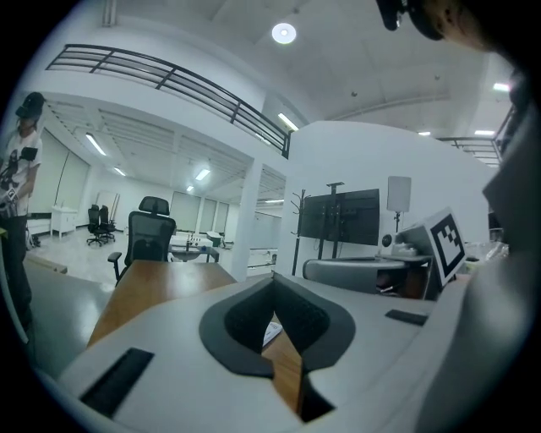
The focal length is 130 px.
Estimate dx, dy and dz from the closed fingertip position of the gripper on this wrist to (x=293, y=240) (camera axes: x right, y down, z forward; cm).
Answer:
(41.9, 45.9, 234.3)

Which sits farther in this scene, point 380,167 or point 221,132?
point 221,132

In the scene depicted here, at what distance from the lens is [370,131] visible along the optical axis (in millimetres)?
1618

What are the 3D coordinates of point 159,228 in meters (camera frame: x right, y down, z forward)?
(-1.211, 0.153, 1.106)

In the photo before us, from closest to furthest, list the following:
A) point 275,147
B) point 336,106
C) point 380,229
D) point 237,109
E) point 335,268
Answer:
point 335,268, point 380,229, point 237,109, point 275,147, point 336,106

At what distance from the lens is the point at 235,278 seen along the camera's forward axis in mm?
2068

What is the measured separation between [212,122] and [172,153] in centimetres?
139.9

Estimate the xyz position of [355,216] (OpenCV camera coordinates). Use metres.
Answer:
(1.053, 0.030, 1.444)

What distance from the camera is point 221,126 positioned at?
1.76 meters

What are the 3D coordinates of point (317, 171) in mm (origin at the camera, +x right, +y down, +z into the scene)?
(883, -844, 2334)

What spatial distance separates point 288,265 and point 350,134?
2.76 meters

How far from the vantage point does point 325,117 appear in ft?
14.67

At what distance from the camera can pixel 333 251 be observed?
1.47 metres

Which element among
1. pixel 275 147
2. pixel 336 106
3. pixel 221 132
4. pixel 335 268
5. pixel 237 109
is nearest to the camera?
pixel 335 268

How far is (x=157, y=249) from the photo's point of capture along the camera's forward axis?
1051 mm

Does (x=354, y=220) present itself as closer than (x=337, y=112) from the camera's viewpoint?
Yes

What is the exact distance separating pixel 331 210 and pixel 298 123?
471.6cm

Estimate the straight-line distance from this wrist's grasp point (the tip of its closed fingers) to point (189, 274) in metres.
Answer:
0.76

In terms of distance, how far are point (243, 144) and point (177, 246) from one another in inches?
81.65

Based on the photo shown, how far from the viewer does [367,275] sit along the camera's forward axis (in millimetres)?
92

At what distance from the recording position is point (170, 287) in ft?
1.41

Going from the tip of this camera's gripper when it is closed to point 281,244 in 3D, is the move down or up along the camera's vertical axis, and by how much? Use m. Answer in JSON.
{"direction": "down", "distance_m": 0.592}

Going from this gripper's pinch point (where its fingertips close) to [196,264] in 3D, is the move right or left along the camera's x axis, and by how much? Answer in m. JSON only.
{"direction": "left", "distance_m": 0.544}

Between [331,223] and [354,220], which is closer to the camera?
[354,220]

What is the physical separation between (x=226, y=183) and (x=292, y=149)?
2.40m

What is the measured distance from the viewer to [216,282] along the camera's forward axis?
0.60m

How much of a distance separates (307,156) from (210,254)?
2673 millimetres
